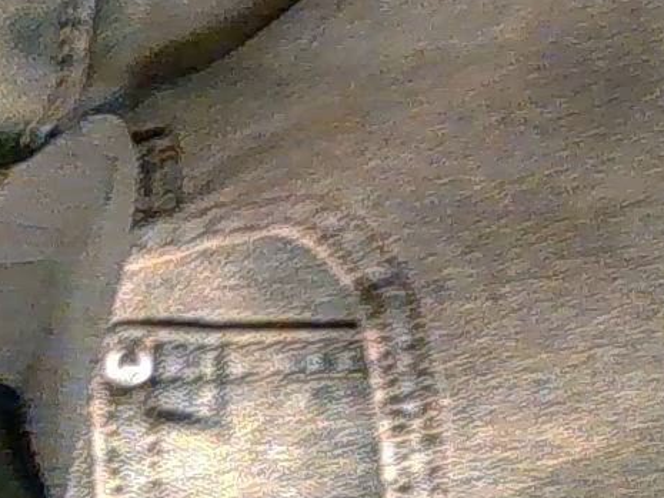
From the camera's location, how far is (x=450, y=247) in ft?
0.513

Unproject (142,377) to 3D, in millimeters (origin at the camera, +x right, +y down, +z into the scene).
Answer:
(-31, 21, 156)

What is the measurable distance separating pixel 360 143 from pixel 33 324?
0.077 metres

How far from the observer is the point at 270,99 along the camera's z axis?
5.70 inches

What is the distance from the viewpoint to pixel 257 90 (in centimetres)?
14.4

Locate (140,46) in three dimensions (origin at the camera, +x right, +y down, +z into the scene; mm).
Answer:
(-28, -30, 136)

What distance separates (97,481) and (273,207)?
0.053 metres

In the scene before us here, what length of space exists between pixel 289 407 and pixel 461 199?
0.150 ft

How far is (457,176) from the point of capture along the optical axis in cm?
15.5

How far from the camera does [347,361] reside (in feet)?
0.518

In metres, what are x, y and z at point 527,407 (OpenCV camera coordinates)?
(0.032, 0.026, 0.151)

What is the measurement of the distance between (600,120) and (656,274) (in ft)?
0.089

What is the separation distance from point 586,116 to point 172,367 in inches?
3.22

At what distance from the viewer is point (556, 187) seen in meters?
0.154

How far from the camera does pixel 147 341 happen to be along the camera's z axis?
157 mm

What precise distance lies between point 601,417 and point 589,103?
2.04 inches

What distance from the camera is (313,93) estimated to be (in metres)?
0.146

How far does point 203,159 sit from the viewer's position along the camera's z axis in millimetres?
147
